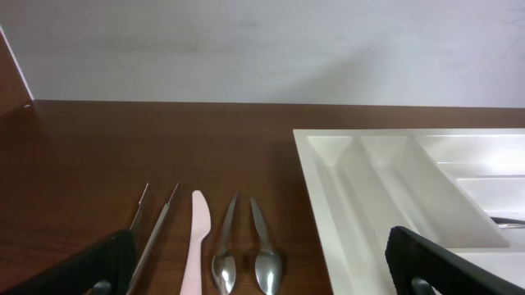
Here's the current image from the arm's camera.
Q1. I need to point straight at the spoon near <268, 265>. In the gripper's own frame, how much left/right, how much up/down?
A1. right 0.2 in; down 5.6 in

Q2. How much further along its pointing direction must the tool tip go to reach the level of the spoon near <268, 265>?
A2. 4.3 in

